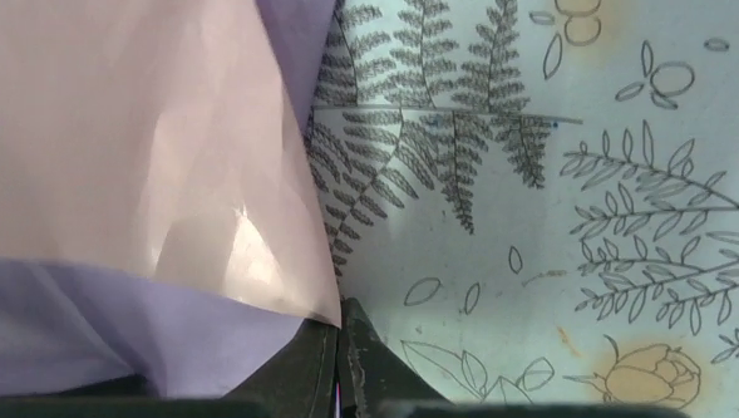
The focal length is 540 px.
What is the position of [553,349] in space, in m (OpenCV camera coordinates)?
(0.044, 0.034, 0.131)

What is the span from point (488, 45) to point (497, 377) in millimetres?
81

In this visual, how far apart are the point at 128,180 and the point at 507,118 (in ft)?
0.367

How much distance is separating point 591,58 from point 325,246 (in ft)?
0.250

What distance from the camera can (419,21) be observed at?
0.128 m

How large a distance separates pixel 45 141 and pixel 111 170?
0.082ft

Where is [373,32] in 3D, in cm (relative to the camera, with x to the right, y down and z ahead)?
(0.1, -4.3, 13.4)

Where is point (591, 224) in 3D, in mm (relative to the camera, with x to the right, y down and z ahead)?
(48, 3, 121)

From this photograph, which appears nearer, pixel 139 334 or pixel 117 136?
pixel 117 136

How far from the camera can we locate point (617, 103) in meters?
0.113

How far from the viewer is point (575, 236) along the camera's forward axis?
0.404 feet

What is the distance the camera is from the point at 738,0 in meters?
0.101

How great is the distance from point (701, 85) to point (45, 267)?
200mm

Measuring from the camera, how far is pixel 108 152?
0.163 metres

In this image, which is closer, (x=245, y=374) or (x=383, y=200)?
(x=383, y=200)

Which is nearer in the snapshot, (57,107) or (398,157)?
(398,157)

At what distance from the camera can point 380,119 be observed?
0.453ft

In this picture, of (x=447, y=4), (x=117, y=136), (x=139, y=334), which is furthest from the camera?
(x=139, y=334)

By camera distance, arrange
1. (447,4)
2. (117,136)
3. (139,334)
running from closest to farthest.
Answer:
(447,4) < (117,136) < (139,334)

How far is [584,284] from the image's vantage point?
0.124 m

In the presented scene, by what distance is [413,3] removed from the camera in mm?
128

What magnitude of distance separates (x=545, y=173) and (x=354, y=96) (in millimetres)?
51

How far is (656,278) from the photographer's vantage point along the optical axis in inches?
4.62
